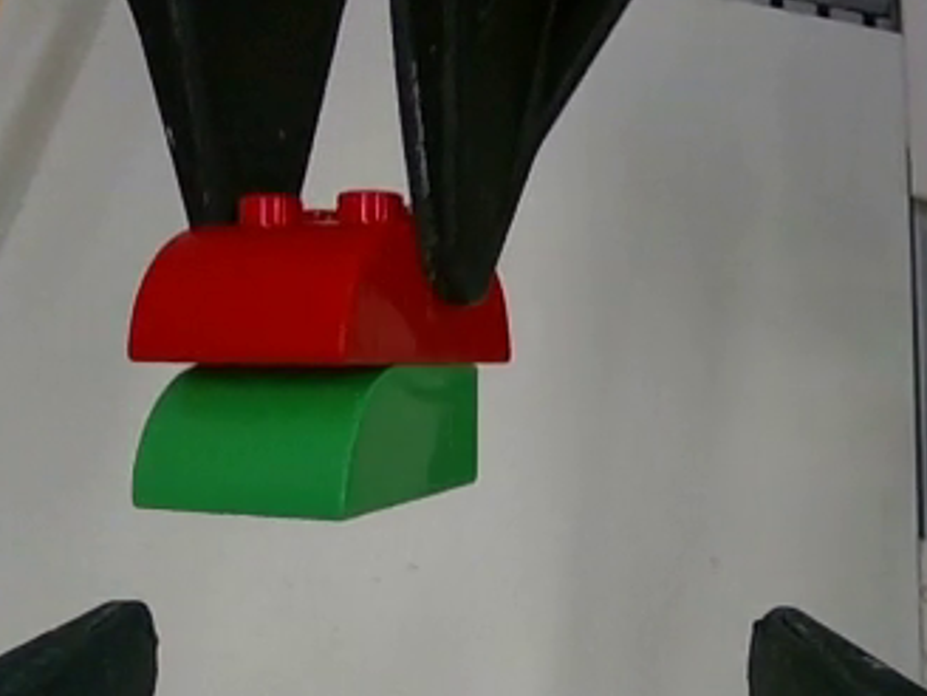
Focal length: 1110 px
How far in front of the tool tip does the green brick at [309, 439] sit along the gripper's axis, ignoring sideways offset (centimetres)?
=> Approx. 1cm
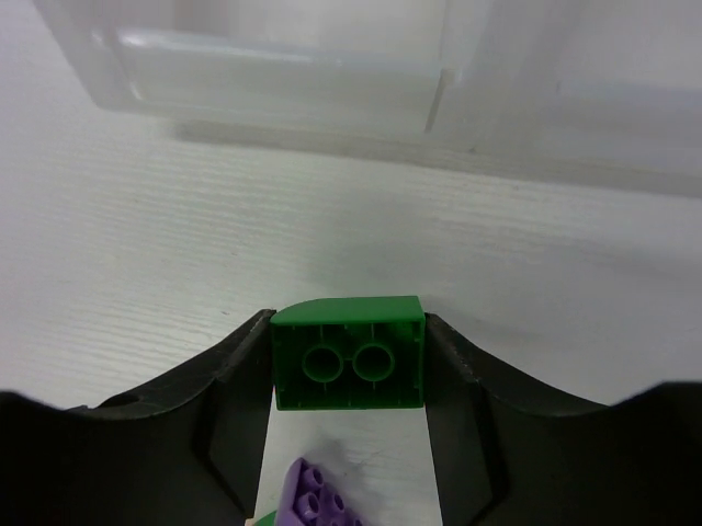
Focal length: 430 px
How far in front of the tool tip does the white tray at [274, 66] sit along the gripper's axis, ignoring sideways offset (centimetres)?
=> Approx. 3cm
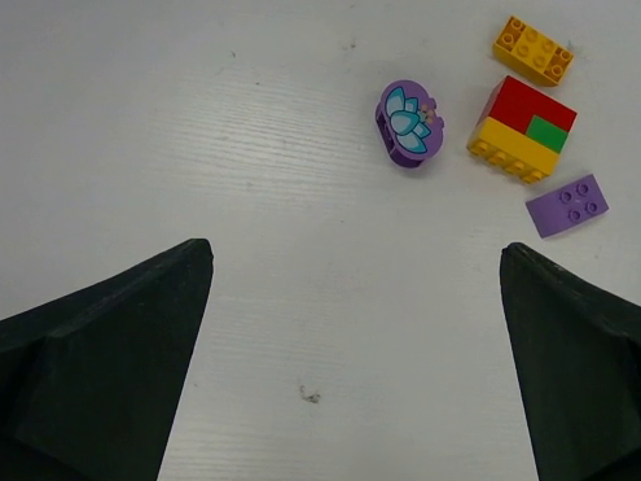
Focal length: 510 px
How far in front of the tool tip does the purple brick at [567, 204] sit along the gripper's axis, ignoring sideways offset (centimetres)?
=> Approx. 16cm
